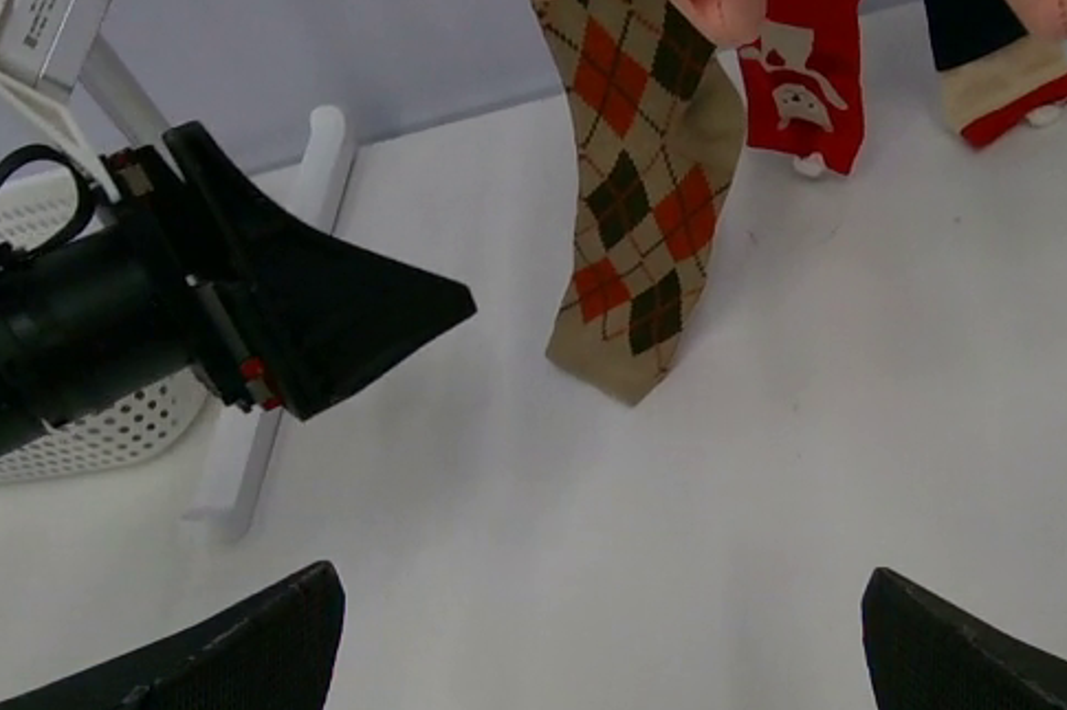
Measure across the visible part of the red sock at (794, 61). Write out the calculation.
Actual size ≈ 6.5 cm
Edge pixels: (740, 60), (858, 63)
Size in pixels = √((858 − 740)² + (63 − 60)²) = 118 px
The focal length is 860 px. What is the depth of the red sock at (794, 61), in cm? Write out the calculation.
Distance = focal length × actual size / size in pixels = 860 × 6.5 / 118 = 47.4 cm
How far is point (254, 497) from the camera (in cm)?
51.8
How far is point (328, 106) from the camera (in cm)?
66.6
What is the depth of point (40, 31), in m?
0.264
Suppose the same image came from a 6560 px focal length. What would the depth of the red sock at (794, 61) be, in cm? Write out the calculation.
Distance = focal length × actual size / size in pixels = 6560 × 6.5 / 118 = 361.4 cm
